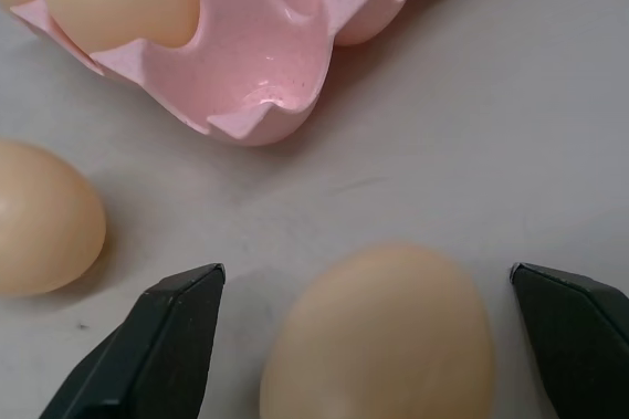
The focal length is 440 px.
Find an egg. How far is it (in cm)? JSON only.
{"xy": [378, 373], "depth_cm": 6.9}
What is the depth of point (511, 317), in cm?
9.9
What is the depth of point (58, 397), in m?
0.060
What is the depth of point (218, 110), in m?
0.126
